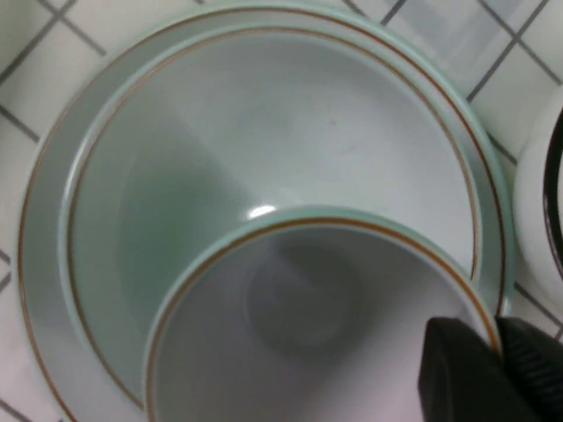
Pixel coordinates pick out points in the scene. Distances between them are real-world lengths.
Question: distance between the spot at x=313, y=322 and the spot at x=352, y=201?
Answer: roughly 65 millimeters

Question: Report the depth value at the spot at x=313, y=322.
Answer: roughly 158 millimeters

Question: depth from camera for the spot at x=352, y=201
Answer: roughly 208 millimeters

Question: Find the depth of the spot at x=295, y=101.
Answer: roughly 196 millimeters

